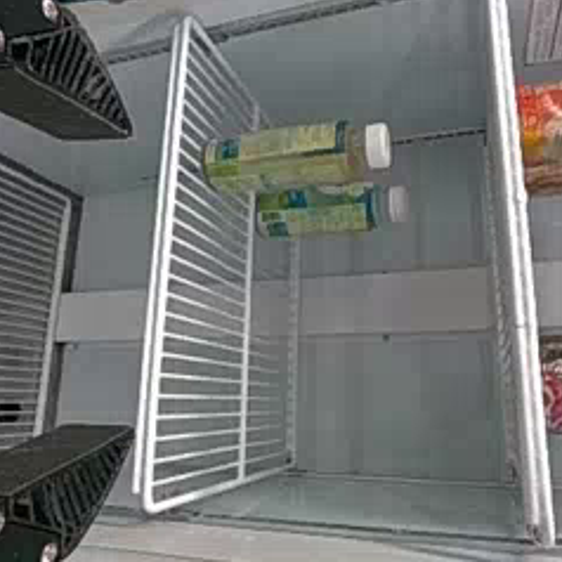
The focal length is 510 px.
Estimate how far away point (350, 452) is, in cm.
70.3
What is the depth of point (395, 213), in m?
0.573
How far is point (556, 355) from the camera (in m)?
0.379
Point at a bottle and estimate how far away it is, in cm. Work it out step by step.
Location: (327, 154)
Opposite edges: (203, 166), (391, 147)
Apparent span = √((391 - 203)² + (166 - 147)²) = 189 px
Real span ≈ 18.0 cm
Depth = focal length × real span / apparent span = 510 × 18.0 / 189 = 48.6 cm
